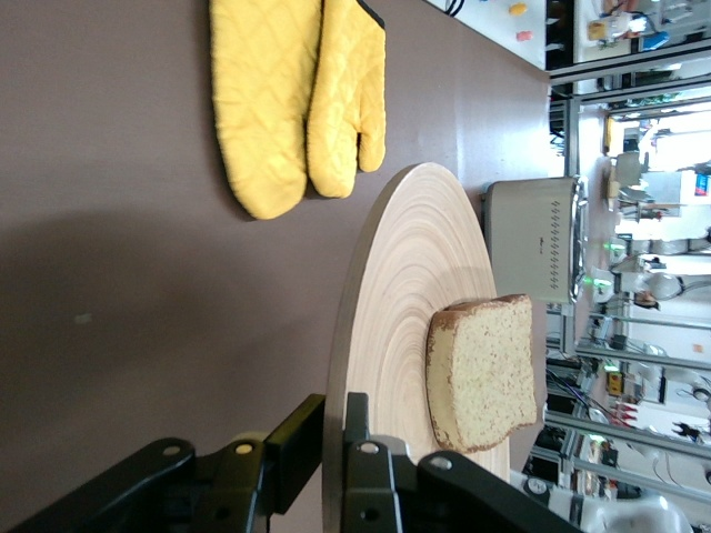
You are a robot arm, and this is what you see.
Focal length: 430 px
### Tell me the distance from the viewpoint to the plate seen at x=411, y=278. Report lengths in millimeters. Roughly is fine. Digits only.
248

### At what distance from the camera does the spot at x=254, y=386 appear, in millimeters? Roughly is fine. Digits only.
397

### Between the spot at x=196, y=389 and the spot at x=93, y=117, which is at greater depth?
spot at x=196, y=389

